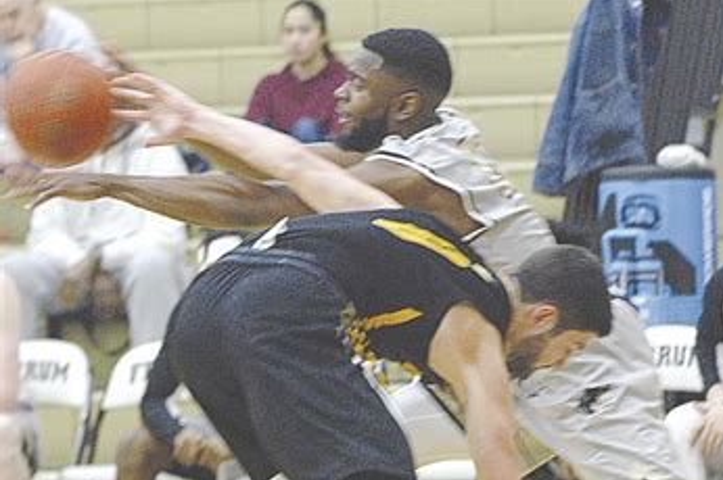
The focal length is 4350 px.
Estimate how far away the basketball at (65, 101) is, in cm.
822.7
